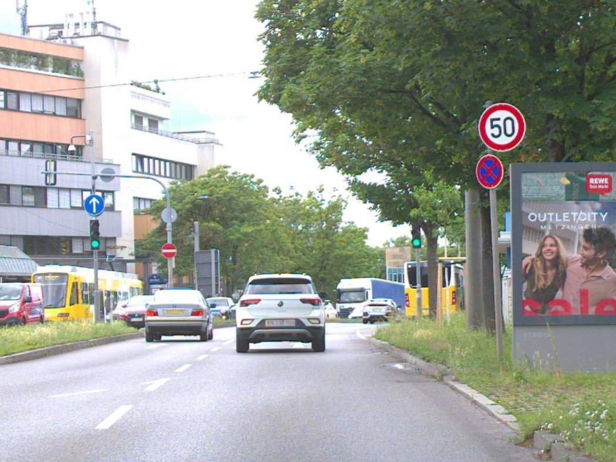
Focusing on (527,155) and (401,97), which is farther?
(401,97)

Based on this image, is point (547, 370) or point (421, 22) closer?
point (547, 370)

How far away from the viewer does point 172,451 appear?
601 inches

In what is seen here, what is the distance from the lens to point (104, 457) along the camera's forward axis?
595 inches

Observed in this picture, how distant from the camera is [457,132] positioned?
120 feet

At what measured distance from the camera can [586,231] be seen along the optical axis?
79.2ft

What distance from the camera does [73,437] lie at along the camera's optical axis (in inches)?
654

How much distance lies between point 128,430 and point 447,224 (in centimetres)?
3542

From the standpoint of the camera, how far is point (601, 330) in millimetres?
24098

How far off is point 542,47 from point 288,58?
9593 millimetres

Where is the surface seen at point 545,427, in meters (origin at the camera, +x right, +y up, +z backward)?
(1.91, -1.57, -16.15)

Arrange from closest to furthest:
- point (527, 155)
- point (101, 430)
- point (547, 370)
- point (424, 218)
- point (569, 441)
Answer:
point (569, 441), point (101, 430), point (547, 370), point (527, 155), point (424, 218)

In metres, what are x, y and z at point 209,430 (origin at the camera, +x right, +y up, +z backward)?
(-0.84, -1.70, -17.24)

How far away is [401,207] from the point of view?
51.8 metres

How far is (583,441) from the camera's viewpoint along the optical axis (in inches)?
557

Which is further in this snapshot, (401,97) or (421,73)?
(401,97)

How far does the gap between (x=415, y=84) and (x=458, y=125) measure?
2862mm

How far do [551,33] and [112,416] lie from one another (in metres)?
10.4

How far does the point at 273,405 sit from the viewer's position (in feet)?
66.7

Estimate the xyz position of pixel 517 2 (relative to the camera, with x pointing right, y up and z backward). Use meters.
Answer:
(2.79, 3.03, -26.86)

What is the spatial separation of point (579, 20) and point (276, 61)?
1001 centimetres

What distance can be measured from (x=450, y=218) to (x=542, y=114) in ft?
79.1

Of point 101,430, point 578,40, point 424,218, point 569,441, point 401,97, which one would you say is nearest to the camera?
point 569,441
